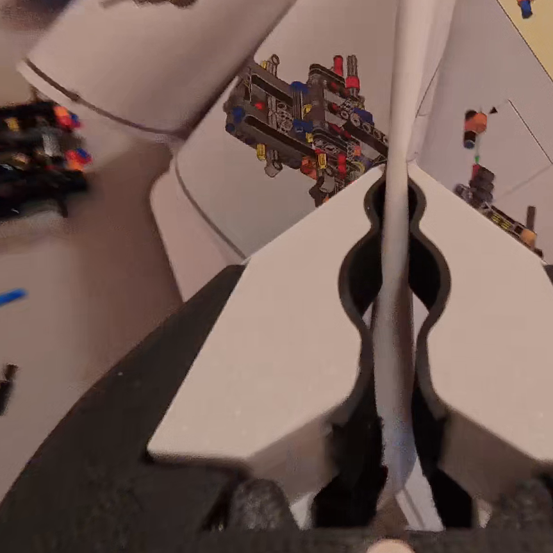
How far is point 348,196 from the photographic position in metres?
0.11

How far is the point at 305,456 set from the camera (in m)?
0.07

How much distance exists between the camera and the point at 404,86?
12.1cm

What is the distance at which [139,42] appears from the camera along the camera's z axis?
0.25m

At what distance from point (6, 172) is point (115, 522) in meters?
0.42

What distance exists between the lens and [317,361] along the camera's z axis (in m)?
0.08

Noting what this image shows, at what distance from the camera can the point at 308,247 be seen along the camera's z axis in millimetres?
100

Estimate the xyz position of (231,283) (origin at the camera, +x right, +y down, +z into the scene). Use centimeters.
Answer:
(-0.7, 0.0, 9.5)

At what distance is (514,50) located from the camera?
0.571ft

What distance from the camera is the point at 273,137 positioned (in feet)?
0.77

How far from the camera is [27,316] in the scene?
43.3cm

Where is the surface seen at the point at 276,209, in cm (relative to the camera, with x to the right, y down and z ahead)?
(0.2, -3.2, 24.1)

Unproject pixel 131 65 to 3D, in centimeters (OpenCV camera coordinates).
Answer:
(-6.5, -10.1, 25.4)
